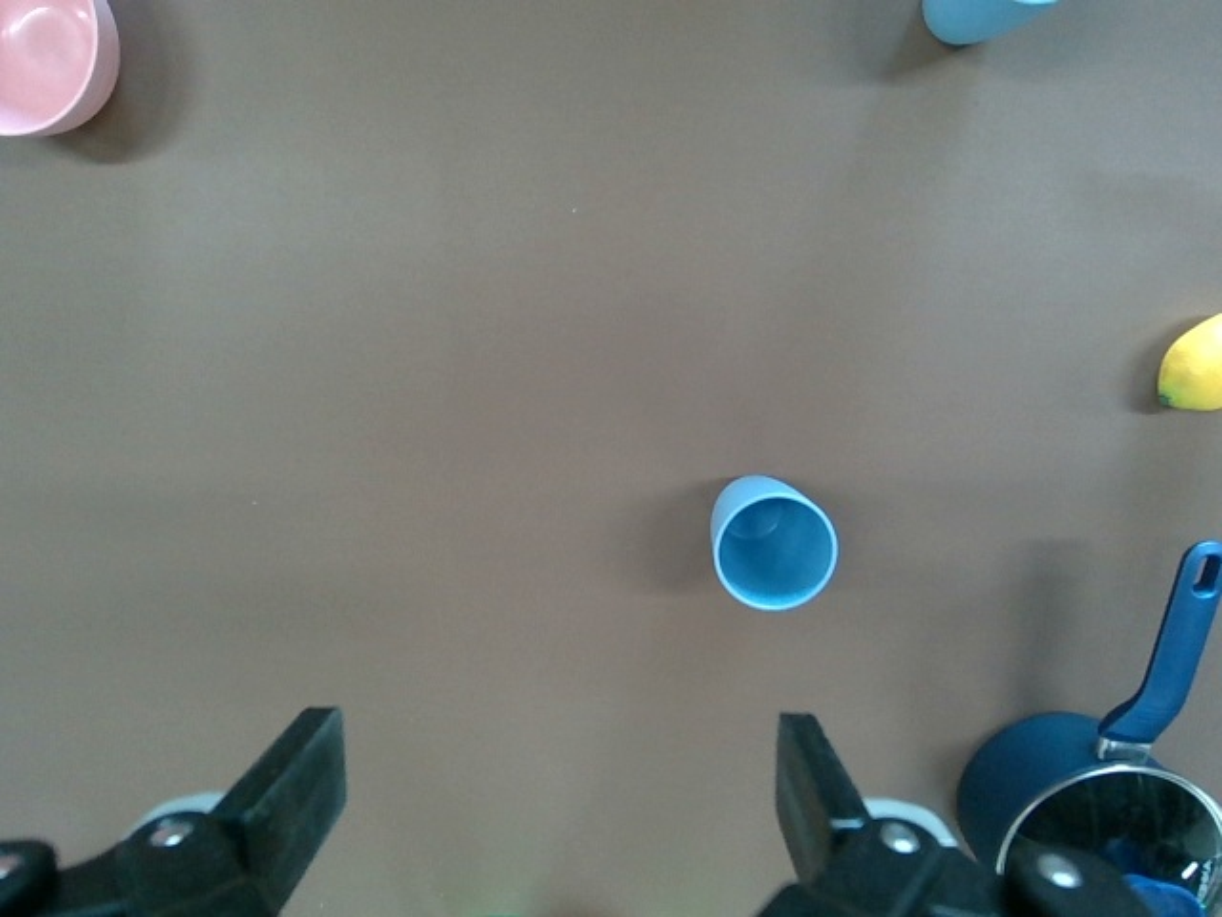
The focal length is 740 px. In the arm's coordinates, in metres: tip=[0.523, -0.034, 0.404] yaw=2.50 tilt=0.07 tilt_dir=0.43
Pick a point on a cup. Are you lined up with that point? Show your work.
Cup: at (774, 539)
Going straight down, the gripper lands at: (613, 445)
Error right in the picture ≈ 0.120 m
Error up in the picture ≈ -0.071 m
Picture right, in the arm's axes = (cos(yaw), sin(yaw)) = (cos(2.50), sin(2.50)) = (-0.801, 0.598)
Picture up, in the arm's axes = (-sin(yaw), cos(yaw)) = (-0.598, -0.801)
Move = error right * picture right + error up * picture up = 0.120 * (-0.801, 0.598) + (-0.071) * (-0.598, -0.801) = (-0.054, 0.129) m
Target = tip + move = (0.523, -0.034) + (-0.054, 0.129) = (0.469, 0.095) m
Length of the move = sqrt((-0.054)^2 + 0.129^2) = 0.140 m
Lined up (within 0.02 m)? 0.140 >= 0.02, so no
